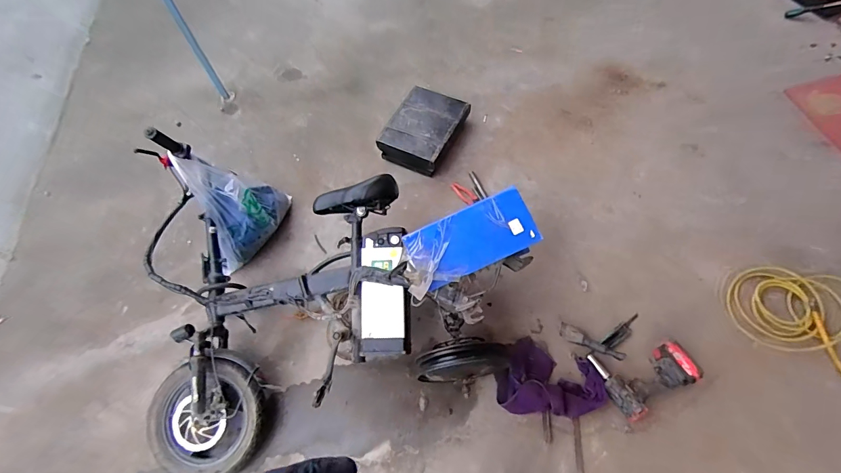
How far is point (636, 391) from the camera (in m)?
1.12
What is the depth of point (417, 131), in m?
1.51
